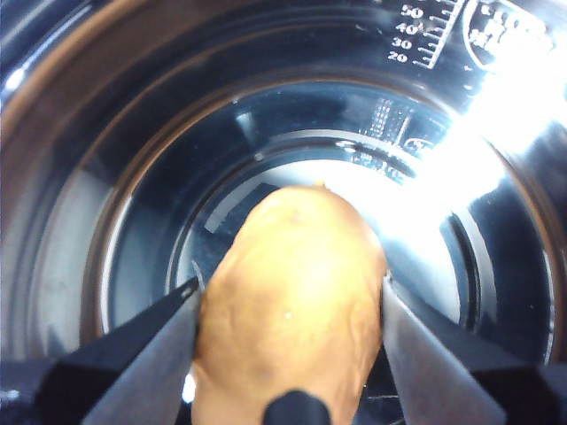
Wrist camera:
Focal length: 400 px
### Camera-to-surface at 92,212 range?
0.142 metres

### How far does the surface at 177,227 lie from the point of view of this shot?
0.174 metres

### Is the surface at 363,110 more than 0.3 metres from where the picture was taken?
nope

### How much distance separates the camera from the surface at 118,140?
0.137 metres

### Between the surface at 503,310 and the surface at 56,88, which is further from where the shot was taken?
the surface at 503,310

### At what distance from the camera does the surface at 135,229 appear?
0.158 metres

